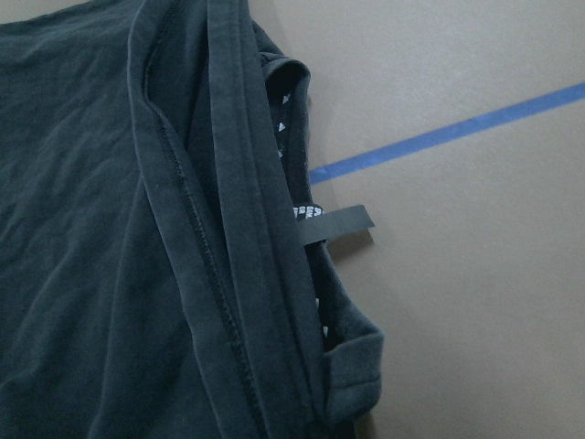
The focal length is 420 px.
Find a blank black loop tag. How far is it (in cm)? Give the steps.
Location: (350, 219)
Edges: (332, 213), (338, 236)
Span in the image = sqrt((338 - 332)**2 + (236 - 213)**2) = 24 px
True span ~ 1.2 cm
Distance = focal length * true span / span in the image = 420 * 1.2 / 24 = 21.0 cm
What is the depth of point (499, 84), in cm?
24.5
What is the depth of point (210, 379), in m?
0.179
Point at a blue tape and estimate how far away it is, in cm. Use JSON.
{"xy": [559, 98], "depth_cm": 23.2}
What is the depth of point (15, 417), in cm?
22.3
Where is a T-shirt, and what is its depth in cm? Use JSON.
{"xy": [169, 310], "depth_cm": 22.2}
